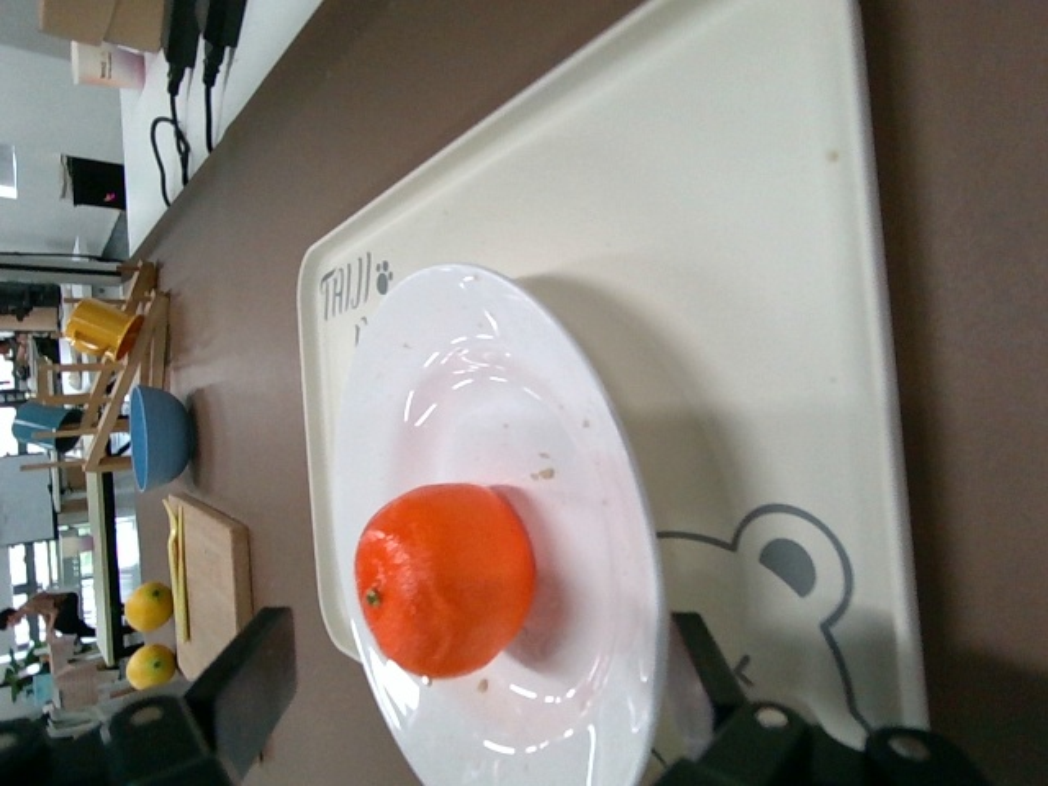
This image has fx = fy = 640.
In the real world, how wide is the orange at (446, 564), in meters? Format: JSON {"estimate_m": 0.065}
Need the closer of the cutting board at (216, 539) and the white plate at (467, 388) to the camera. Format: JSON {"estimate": "white plate"}
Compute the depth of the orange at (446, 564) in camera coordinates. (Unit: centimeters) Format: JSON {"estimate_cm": 21.5}
